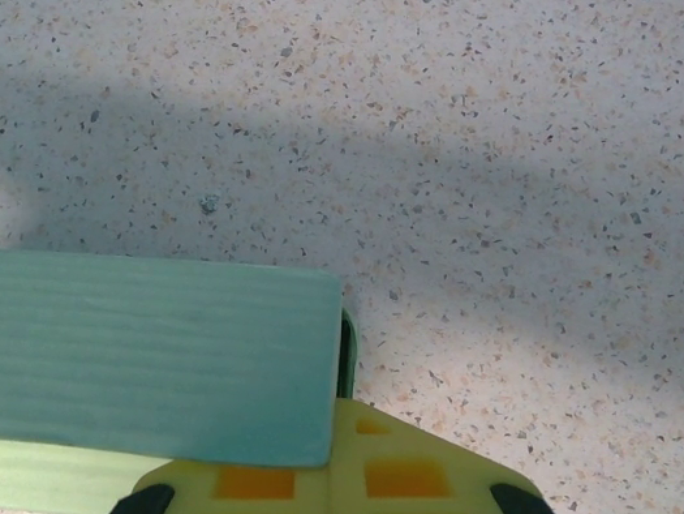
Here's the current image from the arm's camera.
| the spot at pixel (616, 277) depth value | 19.7 centimetres |
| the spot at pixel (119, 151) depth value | 20.7 centimetres |
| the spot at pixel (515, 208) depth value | 20.1 centimetres |
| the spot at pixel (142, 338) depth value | 8.3 centimetres |
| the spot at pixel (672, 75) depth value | 20.5 centimetres |
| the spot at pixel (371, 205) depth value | 20.2 centimetres |
